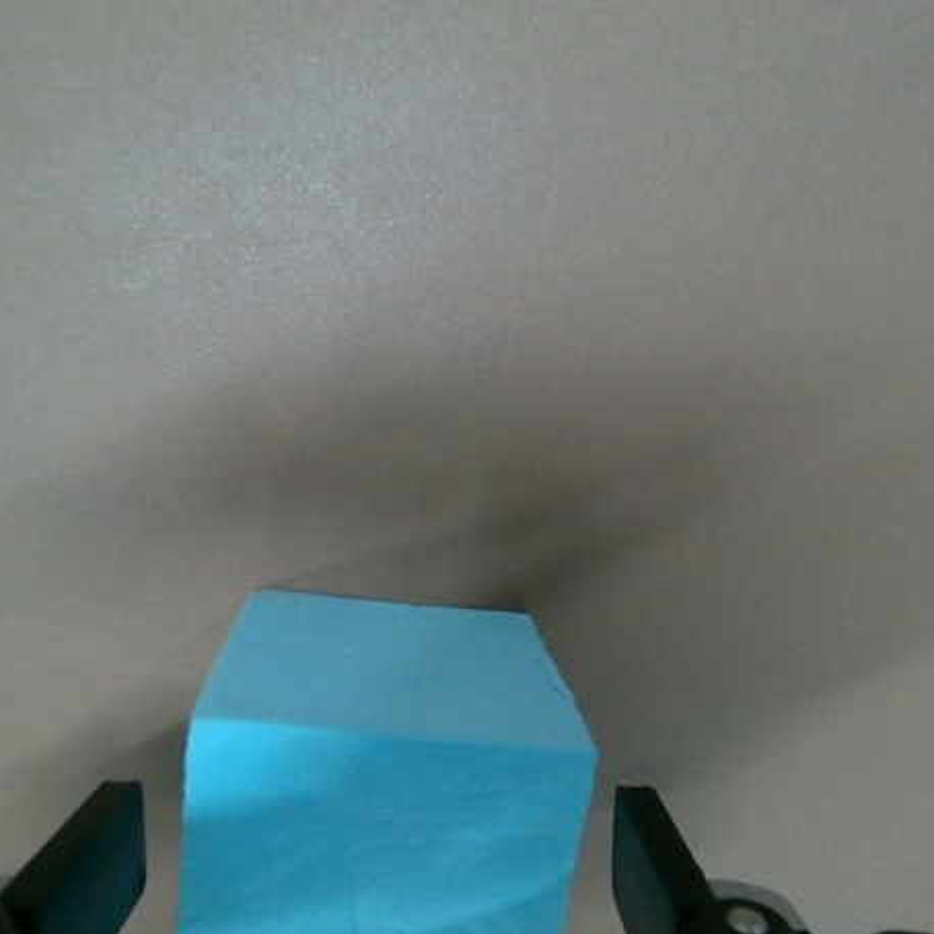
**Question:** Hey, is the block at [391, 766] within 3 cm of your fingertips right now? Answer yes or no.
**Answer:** No.

